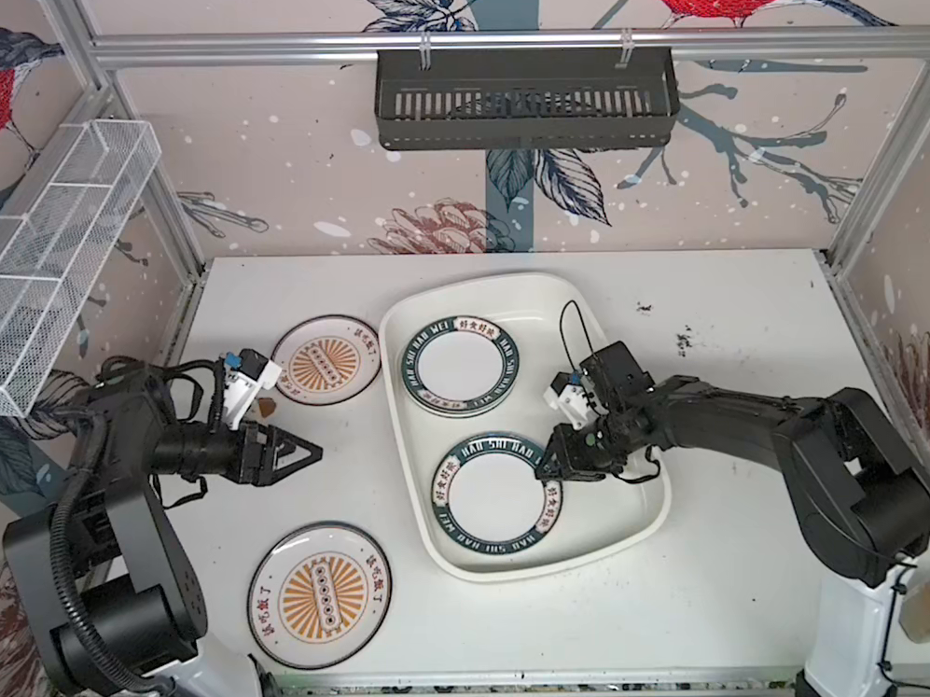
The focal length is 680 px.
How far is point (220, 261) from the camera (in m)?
1.238
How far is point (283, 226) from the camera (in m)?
1.230
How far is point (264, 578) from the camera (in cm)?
86.6
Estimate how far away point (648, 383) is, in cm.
81.5
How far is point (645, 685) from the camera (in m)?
0.811
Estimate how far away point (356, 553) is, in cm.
88.7
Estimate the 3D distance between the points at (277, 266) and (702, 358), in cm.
76.2
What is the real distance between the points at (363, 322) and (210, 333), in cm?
24.9
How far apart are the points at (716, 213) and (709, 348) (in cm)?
26.7
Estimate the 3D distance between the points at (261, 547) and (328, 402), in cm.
21.9
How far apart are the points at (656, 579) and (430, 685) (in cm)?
30.9
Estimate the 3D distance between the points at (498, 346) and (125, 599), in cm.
68.7
